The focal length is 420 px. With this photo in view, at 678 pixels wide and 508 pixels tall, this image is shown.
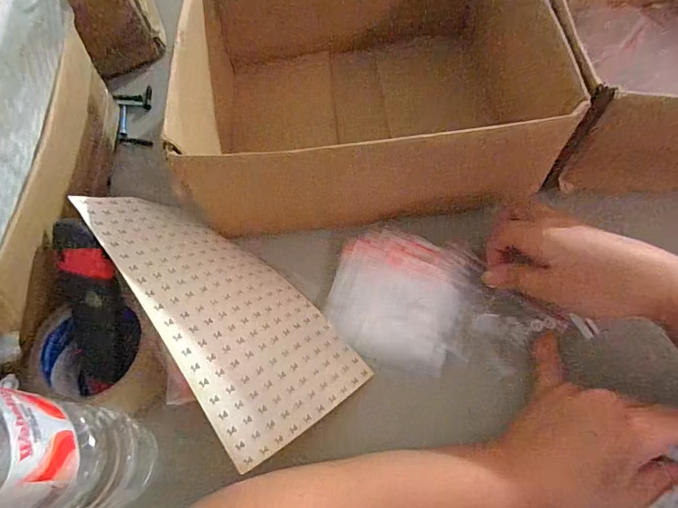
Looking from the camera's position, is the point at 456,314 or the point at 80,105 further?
the point at 80,105

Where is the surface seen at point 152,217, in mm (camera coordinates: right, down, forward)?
(-155, -30, 348)

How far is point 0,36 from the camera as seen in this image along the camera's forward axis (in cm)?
24.6

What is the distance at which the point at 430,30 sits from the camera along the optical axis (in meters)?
0.462

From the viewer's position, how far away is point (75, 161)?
373 mm

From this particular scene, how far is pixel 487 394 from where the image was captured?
31.9 centimetres

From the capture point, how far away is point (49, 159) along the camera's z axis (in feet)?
1.088

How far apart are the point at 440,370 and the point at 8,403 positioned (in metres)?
0.274

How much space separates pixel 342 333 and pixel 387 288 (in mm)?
55

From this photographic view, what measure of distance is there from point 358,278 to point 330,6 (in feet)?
1.002

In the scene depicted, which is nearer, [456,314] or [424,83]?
[456,314]

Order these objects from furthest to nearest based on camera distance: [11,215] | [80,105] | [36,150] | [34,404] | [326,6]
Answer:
[326,6] → [80,105] → [36,150] → [11,215] → [34,404]

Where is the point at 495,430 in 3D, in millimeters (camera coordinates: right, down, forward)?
(114, 129, 307)

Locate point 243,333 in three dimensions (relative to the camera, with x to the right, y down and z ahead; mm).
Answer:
(-70, 58, 309)

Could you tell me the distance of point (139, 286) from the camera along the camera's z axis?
11.50 inches

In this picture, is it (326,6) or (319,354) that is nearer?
(319,354)

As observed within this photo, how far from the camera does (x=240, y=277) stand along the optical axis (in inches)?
13.58

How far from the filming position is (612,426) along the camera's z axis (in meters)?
0.244

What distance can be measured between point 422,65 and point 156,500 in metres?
0.487

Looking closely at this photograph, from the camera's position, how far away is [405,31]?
0.467 m

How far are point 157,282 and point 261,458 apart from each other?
0.469 feet

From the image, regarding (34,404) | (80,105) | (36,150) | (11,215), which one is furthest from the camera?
(80,105)

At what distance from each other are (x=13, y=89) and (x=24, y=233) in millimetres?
95
